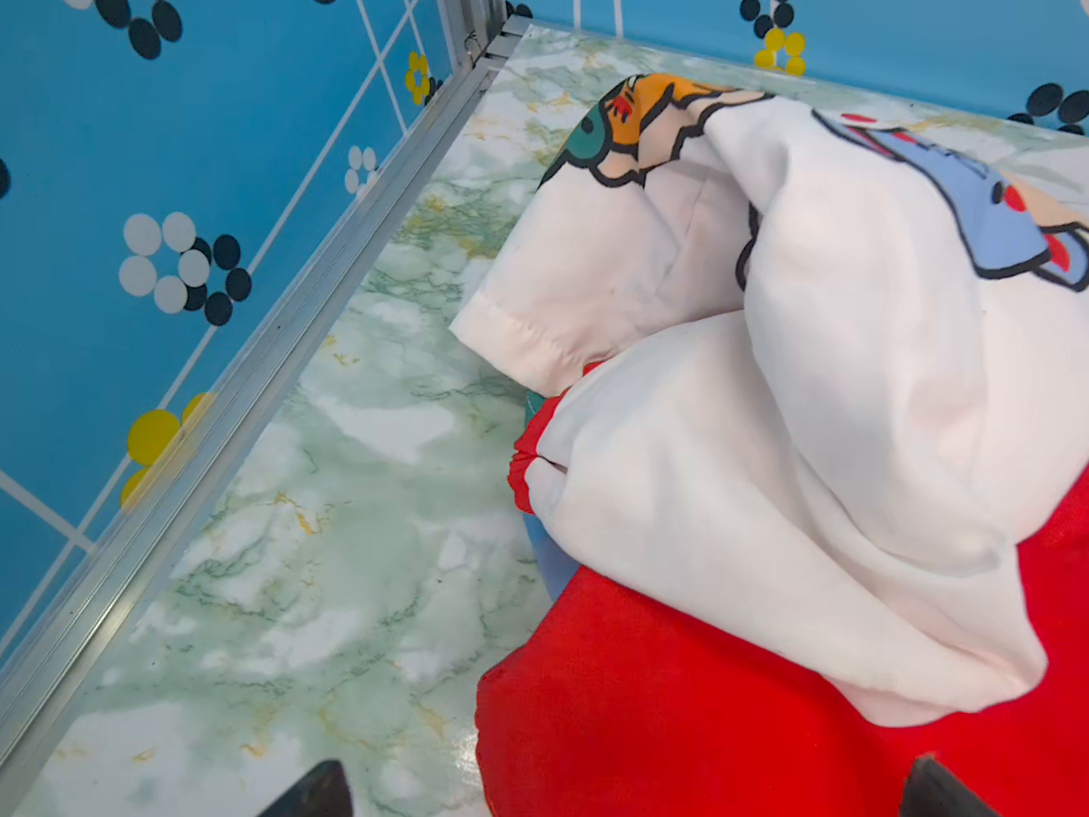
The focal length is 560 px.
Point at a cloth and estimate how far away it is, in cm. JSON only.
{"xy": [869, 334], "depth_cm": 14.4}
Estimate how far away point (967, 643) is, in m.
0.16
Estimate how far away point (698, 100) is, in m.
0.17
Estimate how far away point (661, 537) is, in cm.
17.1
